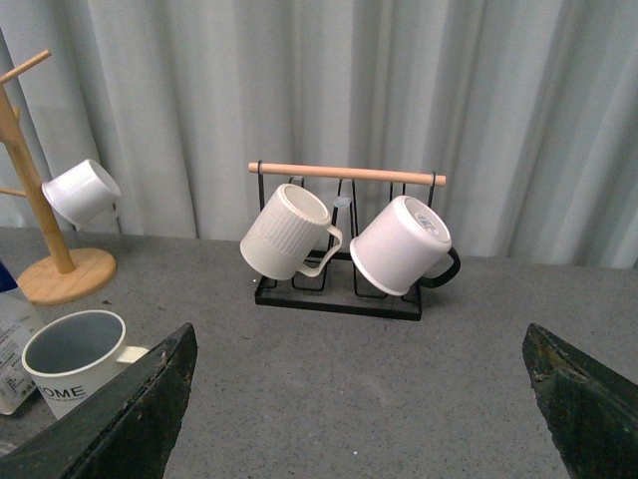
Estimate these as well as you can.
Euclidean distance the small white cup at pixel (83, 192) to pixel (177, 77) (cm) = 21.2
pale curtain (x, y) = (300, 81)
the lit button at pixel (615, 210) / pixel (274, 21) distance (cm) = lit button not found
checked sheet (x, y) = not found
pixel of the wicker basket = not in frame
